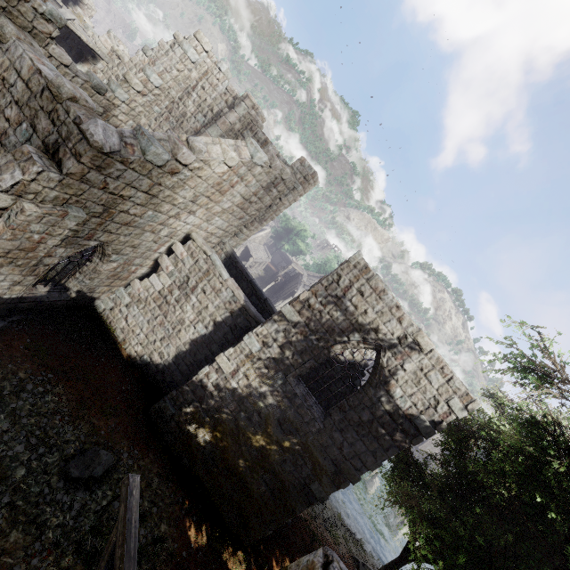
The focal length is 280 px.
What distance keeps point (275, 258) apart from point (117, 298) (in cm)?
5579

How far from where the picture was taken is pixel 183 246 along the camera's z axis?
12.1m

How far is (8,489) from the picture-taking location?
22.1 feet

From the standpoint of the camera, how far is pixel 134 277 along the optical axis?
12766 mm

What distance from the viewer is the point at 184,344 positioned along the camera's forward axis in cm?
1206

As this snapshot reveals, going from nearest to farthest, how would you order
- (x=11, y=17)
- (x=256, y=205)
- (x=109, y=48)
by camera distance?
(x=11, y=17) < (x=256, y=205) < (x=109, y=48)

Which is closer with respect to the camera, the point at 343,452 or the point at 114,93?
the point at 343,452

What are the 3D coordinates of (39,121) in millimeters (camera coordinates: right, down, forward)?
(-5872, -3911, 6820)

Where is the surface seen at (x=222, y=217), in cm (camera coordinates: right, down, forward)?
(-290, -311, 1317)

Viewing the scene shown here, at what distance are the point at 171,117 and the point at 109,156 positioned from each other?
1217 cm

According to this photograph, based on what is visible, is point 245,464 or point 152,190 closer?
point 152,190

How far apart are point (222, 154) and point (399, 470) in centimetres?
1407

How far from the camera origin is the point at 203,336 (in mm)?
11906

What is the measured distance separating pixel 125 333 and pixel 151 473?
5.75 m

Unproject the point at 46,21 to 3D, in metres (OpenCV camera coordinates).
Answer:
(-6.50, -7.19, 7.78)

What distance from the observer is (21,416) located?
25.9 ft

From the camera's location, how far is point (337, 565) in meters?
1.61

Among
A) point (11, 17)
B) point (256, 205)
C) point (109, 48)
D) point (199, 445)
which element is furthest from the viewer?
point (109, 48)

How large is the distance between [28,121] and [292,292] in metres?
31.5

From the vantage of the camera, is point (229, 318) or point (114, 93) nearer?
point (229, 318)

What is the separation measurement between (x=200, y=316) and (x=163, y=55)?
16.3 m

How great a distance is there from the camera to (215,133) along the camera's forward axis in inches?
613

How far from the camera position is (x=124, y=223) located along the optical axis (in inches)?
369
